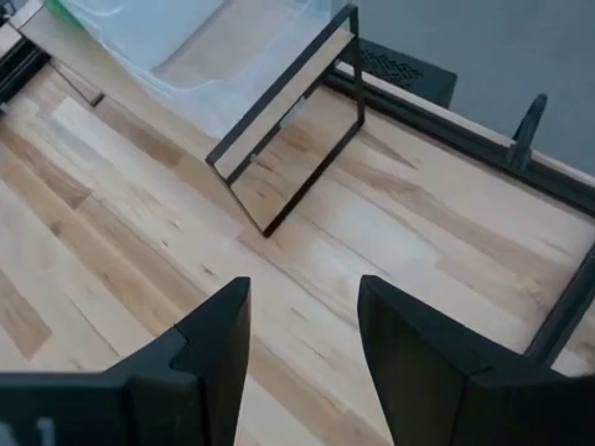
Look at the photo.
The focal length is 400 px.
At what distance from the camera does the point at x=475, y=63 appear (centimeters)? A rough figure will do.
Approx. 150 cm.
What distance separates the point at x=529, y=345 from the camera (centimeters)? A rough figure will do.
Approx. 41 cm.
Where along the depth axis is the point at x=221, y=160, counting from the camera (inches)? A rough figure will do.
Approx. 14 in.
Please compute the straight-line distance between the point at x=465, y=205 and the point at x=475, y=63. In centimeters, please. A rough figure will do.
Approx. 125 cm.
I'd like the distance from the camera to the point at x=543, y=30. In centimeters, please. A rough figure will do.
Approx. 150 cm.
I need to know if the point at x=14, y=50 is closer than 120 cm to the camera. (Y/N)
Y.
